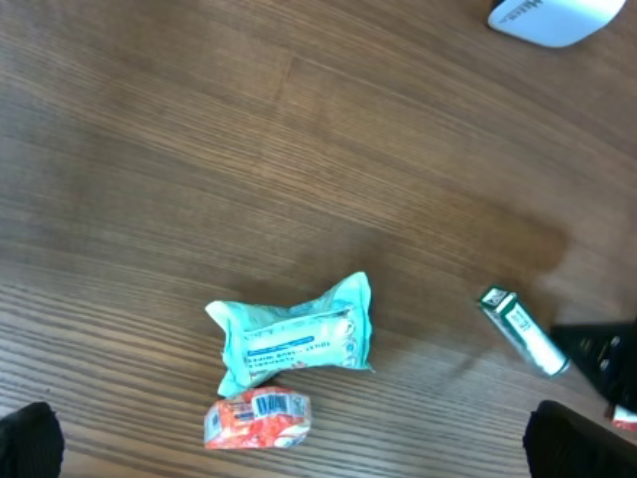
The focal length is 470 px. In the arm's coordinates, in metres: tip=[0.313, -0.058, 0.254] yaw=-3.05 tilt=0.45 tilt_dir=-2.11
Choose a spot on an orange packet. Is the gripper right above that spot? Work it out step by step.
Orange packet: pixel (255, 420)
Going straight down, the gripper lands at: (198, 272)
Offset right in the picture ≈ 0.035 m
Offset up in the picture ≈ -0.100 m
Picture right, in the arm's axes = (cos(yaw), sin(yaw)) = (cos(-3.05), sin(-3.05)) = (-0.996, -0.091)
Picture up, in the arm's axes = (-sin(yaw), cos(yaw)) = (0.091, -0.996)
Move = offset right · picture right + offset up · picture up = 0.035 · (-0.996, -0.091) + (-0.100) · (0.091, -0.996) = (-0.044, 0.096) m
New position = tip + move = (0.313, -0.058) + (-0.044, 0.096) = (0.269, 0.038) m
Length of the move = √((-0.044)² + 0.096²) = 0.106 m
Lined up (within 0.02 m)? 0.106 ≥ 0.02, so no
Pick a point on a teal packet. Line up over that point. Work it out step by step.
Teal packet: pixel (313, 333)
Going straight down, the gripper lands at: (198, 272)
Offset right in the picture ≈ 0.078 m
Offset up in the picture ≈ -0.041 m
Picture right, in the arm's axes = (cos(yaw), sin(yaw)) = (cos(-3.05), sin(-3.05)) = (-0.996, -0.091)
Picture up, in the arm's axes = (-sin(yaw), cos(yaw)) = (0.091, -0.996)
Move = offset right · picture right + offset up · picture up = 0.078 · (-0.996, -0.091) + (-0.041) · (0.091, -0.996) = (-0.081, 0.034) m
New position = tip + move = (0.313, -0.058) + (-0.081, 0.034) = (0.232, -0.024) m
Length of the move = √((-0.081)² + 0.034²) = 0.088 m
Already lined up (within 0.02 m)? 0.088 ≥ 0.02, so no
